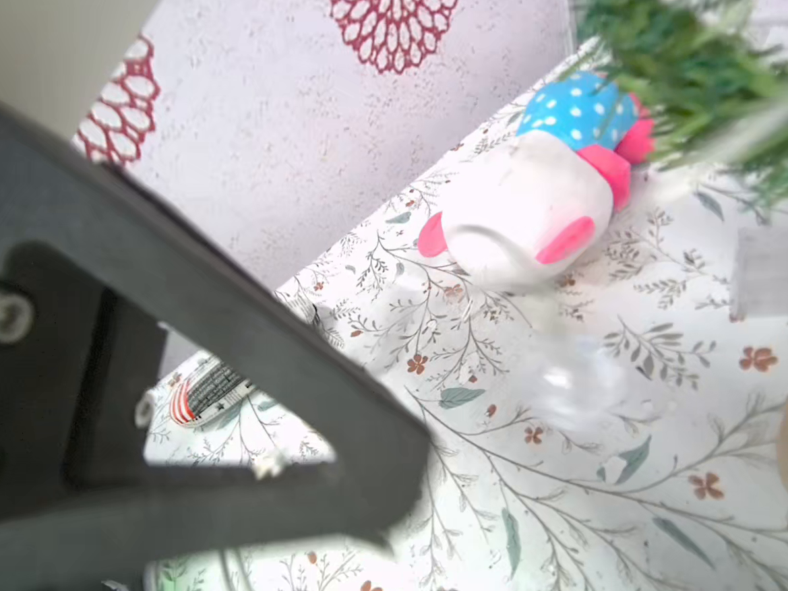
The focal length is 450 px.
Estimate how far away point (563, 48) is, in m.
0.639
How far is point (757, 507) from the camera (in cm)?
20.9
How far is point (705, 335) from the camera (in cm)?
27.0
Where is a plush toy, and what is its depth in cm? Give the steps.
Pixel: (536, 196)
Opposite edges: (497, 146), (595, 237)
Apparent size = √((595 − 497)² + (237 − 146)²) = 134 px
True size ≈ 9.7 cm
Depth = focal length × true size / apparent size = 450 × 9.7 / 134 = 32.6 cm
